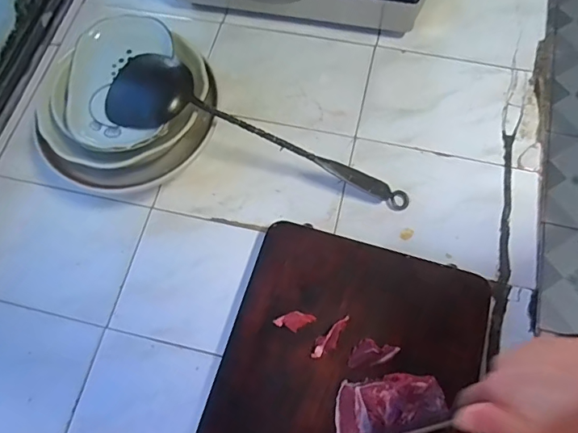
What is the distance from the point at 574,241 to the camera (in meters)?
1.270

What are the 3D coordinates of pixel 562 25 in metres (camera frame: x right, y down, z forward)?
(0.868, -0.607, 1.516)

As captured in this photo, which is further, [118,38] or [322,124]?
[322,124]

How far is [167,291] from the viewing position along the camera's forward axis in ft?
1.816

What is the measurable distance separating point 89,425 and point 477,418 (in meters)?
0.384

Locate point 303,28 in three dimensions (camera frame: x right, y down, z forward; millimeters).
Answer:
(20, -263, 667)

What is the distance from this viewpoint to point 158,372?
0.514 m

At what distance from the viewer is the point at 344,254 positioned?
0.527 meters

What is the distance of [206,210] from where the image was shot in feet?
1.911

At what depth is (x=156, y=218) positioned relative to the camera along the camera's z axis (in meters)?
0.584

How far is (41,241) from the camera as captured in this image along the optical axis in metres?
0.578

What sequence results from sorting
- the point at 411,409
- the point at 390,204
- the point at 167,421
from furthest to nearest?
1. the point at 390,204
2. the point at 167,421
3. the point at 411,409

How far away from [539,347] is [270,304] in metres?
0.256

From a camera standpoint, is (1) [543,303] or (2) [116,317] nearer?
(2) [116,317]

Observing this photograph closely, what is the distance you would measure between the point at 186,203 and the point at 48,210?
172 millimetres

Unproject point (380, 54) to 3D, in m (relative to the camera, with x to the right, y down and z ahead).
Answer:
(0.126, -0.223, 0.658)

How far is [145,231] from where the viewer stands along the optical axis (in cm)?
57.9

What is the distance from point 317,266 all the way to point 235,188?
0.489 feet

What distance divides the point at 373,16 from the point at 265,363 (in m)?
0.459

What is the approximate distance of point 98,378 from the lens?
51.7 cm

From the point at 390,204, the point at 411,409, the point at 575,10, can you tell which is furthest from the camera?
the point at 575,10

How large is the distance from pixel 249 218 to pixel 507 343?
31.7 centimetres

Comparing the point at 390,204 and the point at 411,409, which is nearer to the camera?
the point at 411,409
